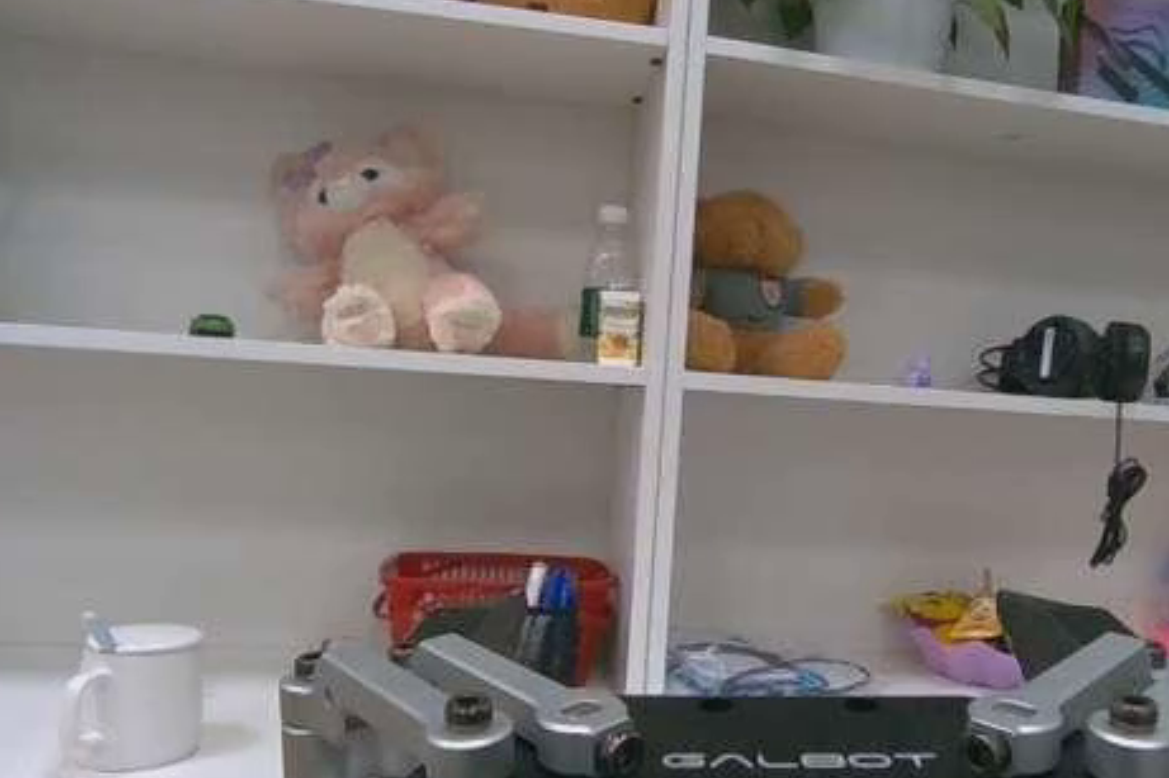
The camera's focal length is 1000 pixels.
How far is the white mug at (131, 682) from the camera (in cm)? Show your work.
Real span ~ 11.0 cm
Edges: (131, 624), (131, 769)
Span in pixels = 769 - 624 = 145 px
Depth = focal length * real span / span in pixels = 1000 * 11.0 / 145 = 75.9 cm
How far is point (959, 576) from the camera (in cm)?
135.4
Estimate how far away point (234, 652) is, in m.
1.10
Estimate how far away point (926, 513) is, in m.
1.34
